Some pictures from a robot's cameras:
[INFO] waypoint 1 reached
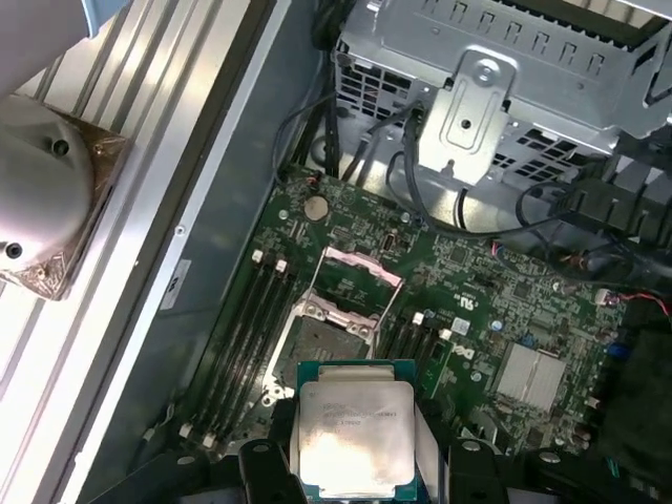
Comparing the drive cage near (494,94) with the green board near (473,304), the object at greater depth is the green board.
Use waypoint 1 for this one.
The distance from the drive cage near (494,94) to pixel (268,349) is 248 mm.
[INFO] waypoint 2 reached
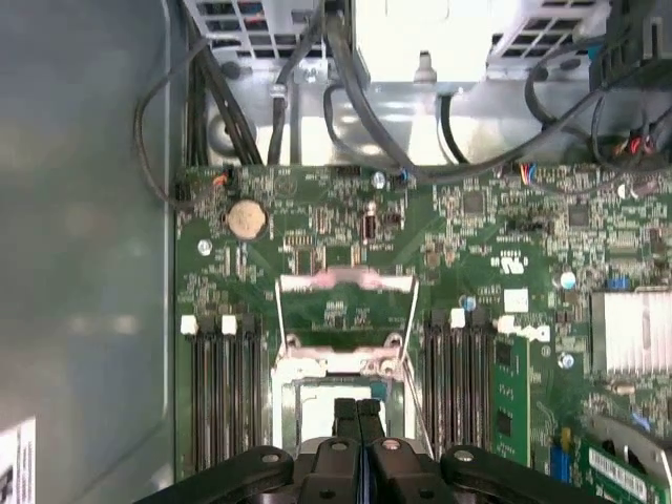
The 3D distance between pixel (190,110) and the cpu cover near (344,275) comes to 132 mm.
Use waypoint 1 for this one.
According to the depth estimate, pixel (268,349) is 338 mm from the camera.
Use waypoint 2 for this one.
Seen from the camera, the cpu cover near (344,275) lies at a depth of 222 mm.
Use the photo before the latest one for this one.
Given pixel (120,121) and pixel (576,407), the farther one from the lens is pixel (120,121).
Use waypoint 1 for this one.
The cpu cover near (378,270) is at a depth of 339 mm.
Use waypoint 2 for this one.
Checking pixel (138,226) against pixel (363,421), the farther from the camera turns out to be pixel (138,226).
